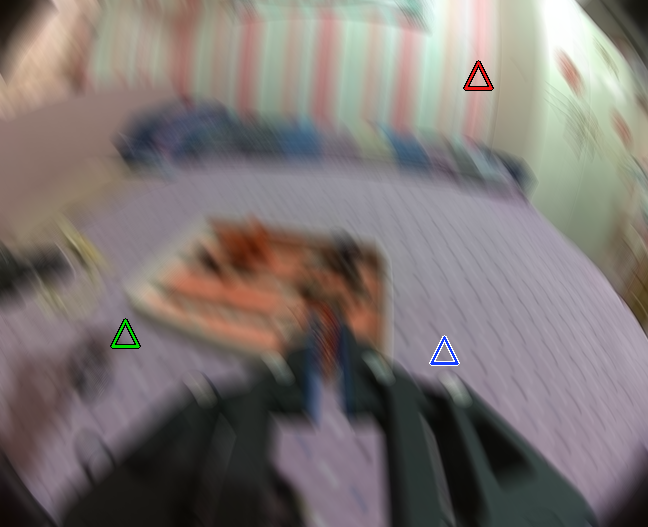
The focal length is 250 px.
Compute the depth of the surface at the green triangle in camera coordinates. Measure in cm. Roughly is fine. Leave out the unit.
24
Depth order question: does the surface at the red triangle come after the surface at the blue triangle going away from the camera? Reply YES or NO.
YES
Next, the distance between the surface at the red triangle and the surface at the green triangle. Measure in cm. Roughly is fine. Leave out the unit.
215
